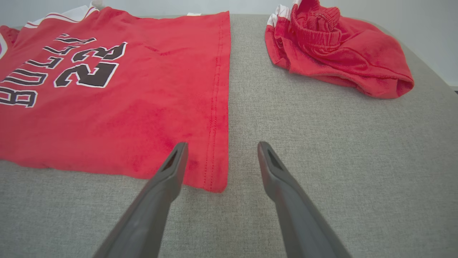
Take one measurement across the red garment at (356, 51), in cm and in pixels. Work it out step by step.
Physical size ≈ 19.1 cm
Edges: (267, 25), (408, 67)
Apparent size = sqrt((408 - 267)^2 + (67 - 25)^2) = 147 px
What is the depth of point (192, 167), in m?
0.141
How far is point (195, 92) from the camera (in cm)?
19.4
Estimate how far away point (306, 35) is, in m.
0.204
